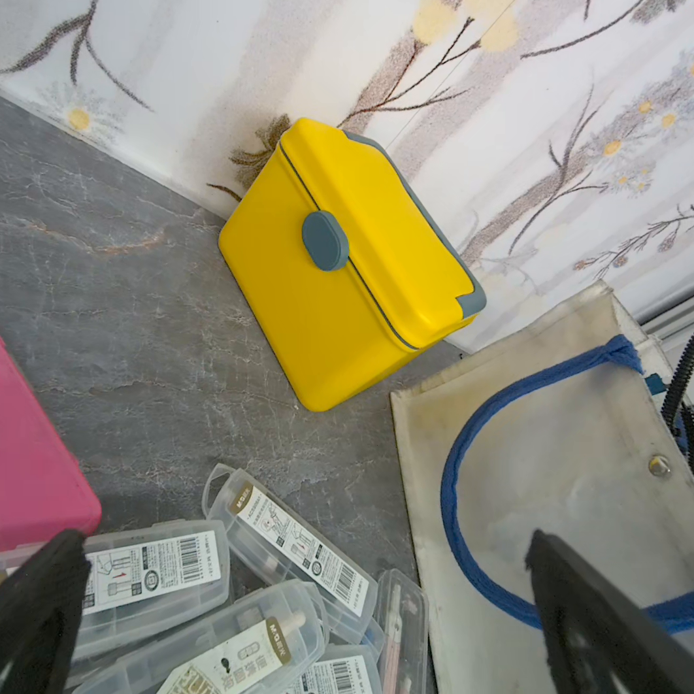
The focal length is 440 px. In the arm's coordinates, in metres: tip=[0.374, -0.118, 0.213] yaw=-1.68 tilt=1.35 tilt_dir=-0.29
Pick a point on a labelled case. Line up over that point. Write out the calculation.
Labelled case: at (124, 624)
Where the gripper would land: (35, 683)
Error right in the picture ~ 0.019 m
Error up in the picture ~ 0.017 m
Picture right, in the arm's axes = (cos(yaw), sin(yaw)) = (cos(-1.68), sin(-1.68)) = (-0.109, -0.994)
Picture up, in the arm's axes = (-sin(yaw), cos(yaw)) = (0.994, -0.109)
Move = error right * picture right + error up * picture up = 0.019 * (-0.109, -0.994) + 0.017 * (0.994, -0.109) = (0.015, -0.021) m
Target = tip + move = (0.374, -0.118) + (0.015, -0.021) = (0.389, -0.139) m
Distance to move = sqrt(0.015**2 + (-0.021)**2) = 0.026 m
Lined up already (within 0.02 m)? 0.026 >= 0.02, so no
